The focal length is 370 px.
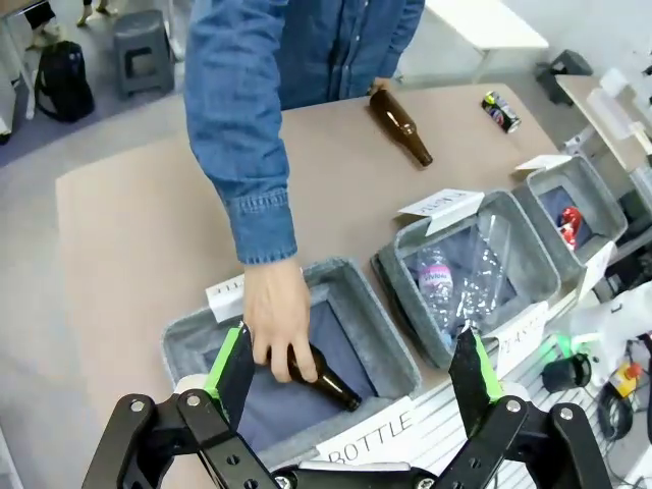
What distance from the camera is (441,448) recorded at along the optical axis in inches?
21.02

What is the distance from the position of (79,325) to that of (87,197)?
23.5cm

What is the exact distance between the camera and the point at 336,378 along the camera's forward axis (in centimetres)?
48.9

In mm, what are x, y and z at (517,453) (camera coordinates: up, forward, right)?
(-56, 89, 54)

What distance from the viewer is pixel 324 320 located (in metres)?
0.556

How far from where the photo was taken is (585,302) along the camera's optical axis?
710mm

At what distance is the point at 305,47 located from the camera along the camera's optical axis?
0.597 metres

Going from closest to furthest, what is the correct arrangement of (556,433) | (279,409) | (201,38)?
(556,433) → (201,38) → (279,409)

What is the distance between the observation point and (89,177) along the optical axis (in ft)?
1.862

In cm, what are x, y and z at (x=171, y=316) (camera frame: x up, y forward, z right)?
(-7.9, 51.0, -24.1)

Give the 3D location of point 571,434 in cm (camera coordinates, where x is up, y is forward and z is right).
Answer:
(-4.6, 7.7, 6.4)

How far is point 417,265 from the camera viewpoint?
1.959 ft

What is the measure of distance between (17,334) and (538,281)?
5.600 ft

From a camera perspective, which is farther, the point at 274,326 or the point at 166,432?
the point at 274,326

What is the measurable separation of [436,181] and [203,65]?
0.492 metres

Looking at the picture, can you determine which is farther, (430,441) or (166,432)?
(430,441)

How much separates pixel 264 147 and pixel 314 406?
14.00 inches

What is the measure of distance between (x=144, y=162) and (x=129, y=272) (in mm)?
216

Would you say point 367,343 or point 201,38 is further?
point 367,343

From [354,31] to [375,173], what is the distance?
0.894ft

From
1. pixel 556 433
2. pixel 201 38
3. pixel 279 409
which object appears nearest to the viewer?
pixel 556 433

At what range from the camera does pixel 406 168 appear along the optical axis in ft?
2.277

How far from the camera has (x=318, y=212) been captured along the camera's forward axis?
2.040 feet
